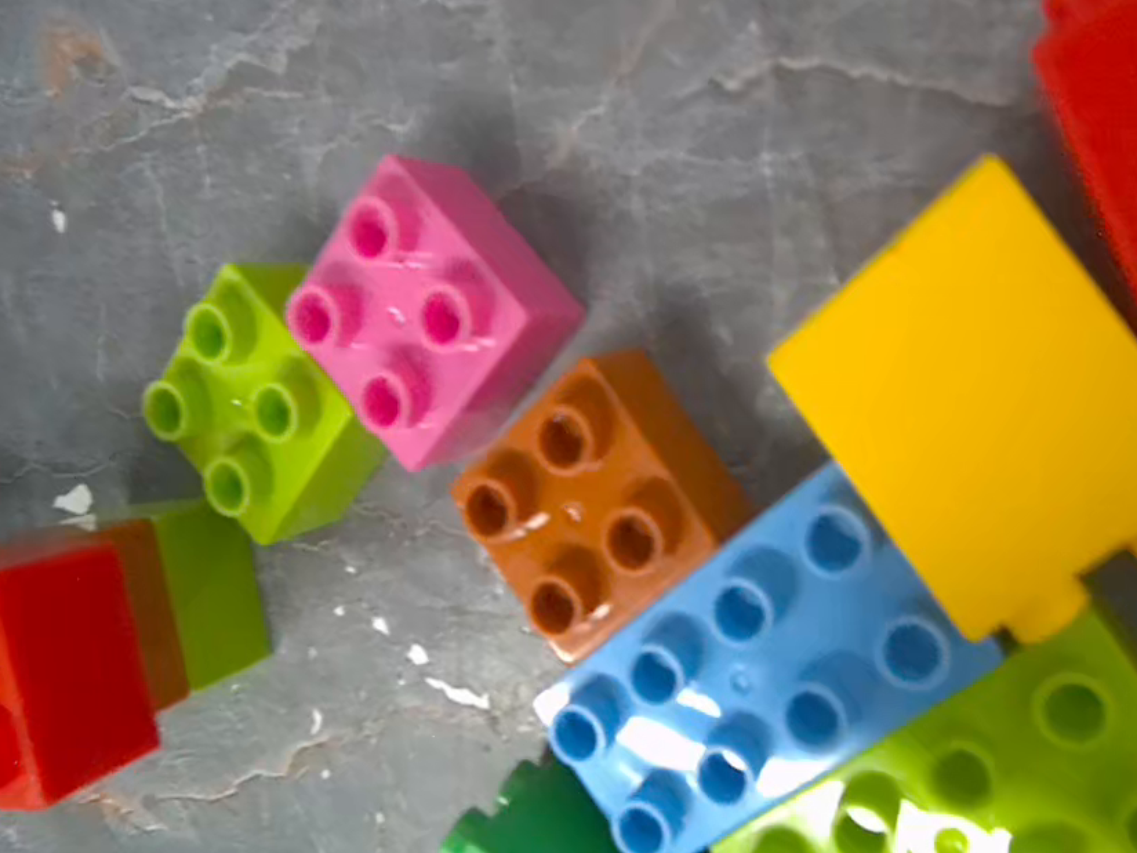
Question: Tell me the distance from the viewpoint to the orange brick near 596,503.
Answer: 131 mm

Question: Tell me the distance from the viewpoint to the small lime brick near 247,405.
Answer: 151 mm

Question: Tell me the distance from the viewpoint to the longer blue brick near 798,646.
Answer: 123 mm

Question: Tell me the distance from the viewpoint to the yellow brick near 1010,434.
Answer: 101 mm

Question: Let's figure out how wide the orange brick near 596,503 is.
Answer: 35 mm

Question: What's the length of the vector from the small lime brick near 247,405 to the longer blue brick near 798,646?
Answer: 97 mm

